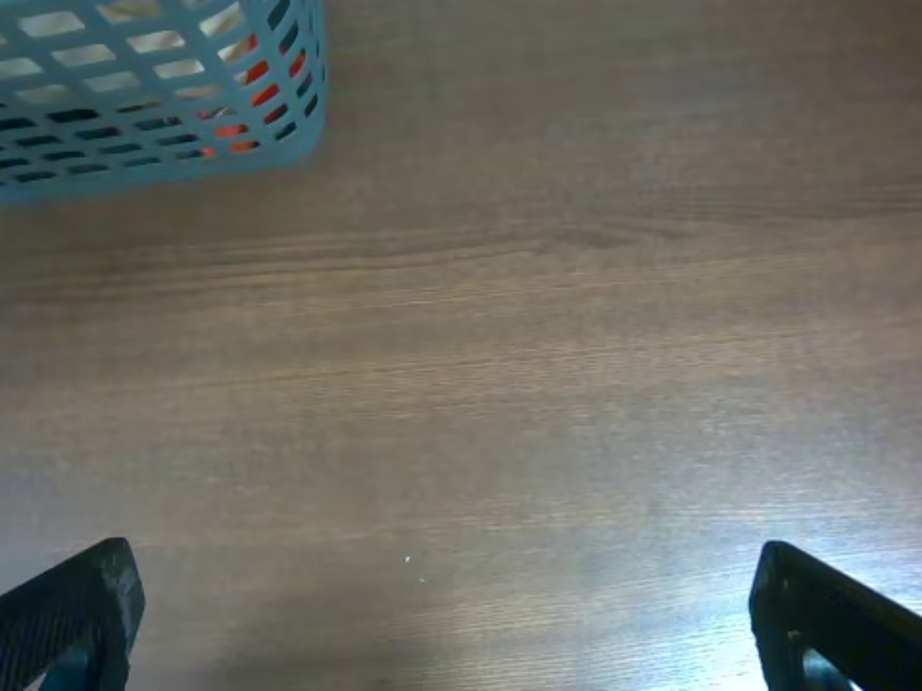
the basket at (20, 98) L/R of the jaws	left
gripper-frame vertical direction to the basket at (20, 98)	up
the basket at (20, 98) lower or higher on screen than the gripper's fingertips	higher
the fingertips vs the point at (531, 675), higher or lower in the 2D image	higher
